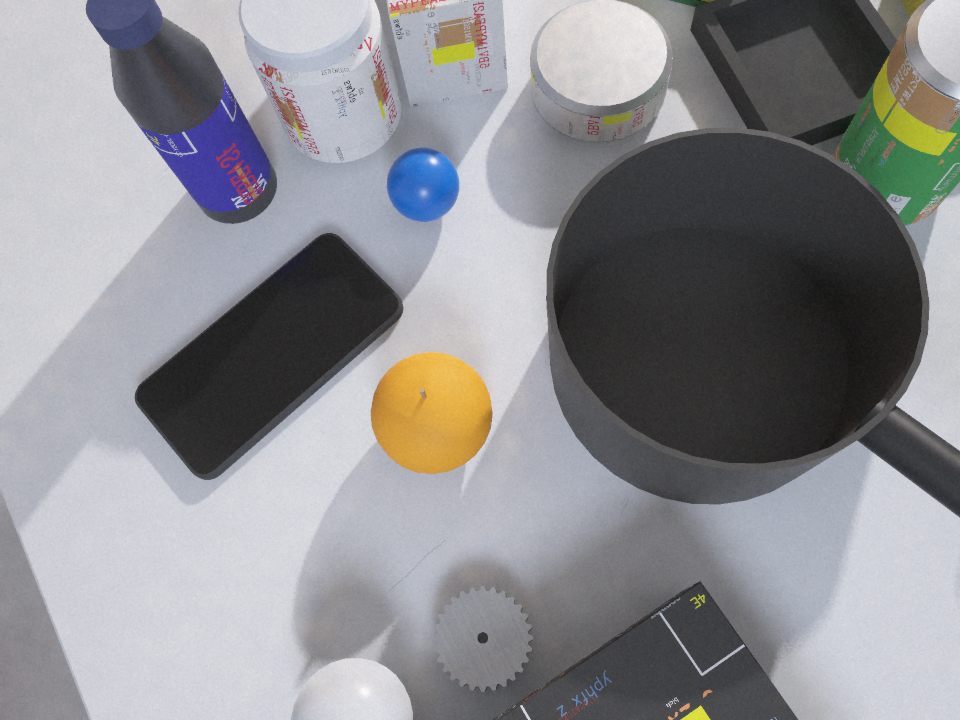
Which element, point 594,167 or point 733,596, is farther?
point 594,167

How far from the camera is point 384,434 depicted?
0.42 metres

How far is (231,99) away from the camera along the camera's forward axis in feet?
1.49

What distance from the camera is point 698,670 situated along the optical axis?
0.38m

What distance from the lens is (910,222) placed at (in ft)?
1.59

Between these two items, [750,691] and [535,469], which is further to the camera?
[535,469]

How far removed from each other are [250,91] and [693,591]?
1.353 feet

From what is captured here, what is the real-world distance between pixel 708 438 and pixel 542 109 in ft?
0.73

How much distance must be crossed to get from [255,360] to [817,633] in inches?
13.04

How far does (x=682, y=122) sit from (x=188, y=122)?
0.29 metres

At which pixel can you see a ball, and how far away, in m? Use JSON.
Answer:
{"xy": [423, 184], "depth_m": 0.480}

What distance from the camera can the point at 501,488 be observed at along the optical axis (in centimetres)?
45.9

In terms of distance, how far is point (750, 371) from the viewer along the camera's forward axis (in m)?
0.47

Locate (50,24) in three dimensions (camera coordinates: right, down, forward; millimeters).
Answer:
(-298, -232, 590)

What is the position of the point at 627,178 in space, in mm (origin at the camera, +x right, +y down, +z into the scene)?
(75, -92, 430)

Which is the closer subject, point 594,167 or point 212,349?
point 212,349

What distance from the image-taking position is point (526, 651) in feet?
1.36

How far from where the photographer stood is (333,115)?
19.05 inches

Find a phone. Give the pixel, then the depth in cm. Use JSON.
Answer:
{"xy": [267, 355], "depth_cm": 48.5}
